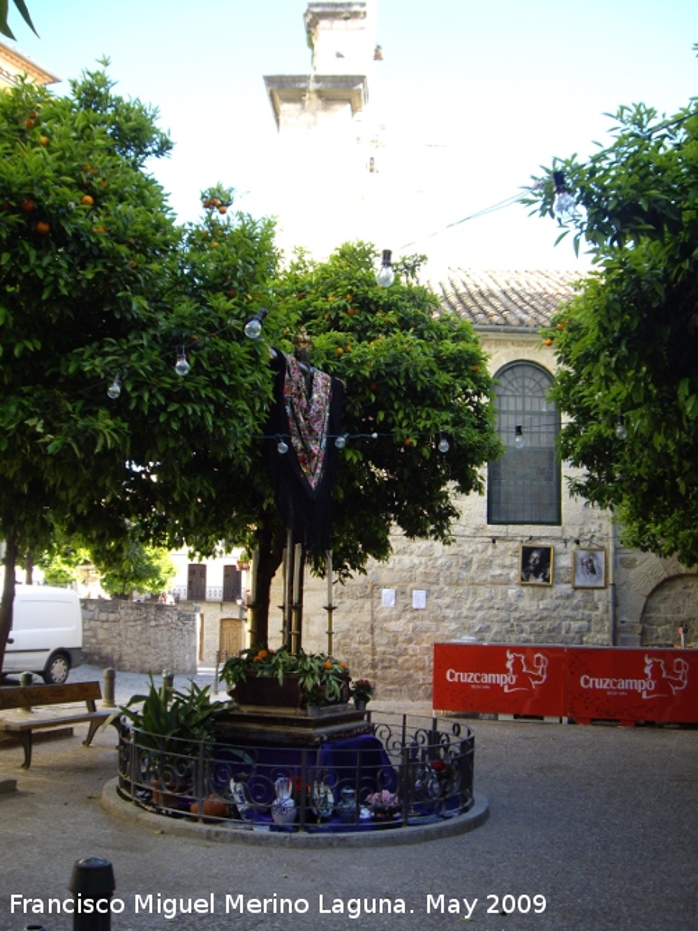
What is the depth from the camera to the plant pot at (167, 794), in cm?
888.3
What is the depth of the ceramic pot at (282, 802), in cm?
845.3
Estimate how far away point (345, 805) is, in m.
8.578
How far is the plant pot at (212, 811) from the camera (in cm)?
860.2
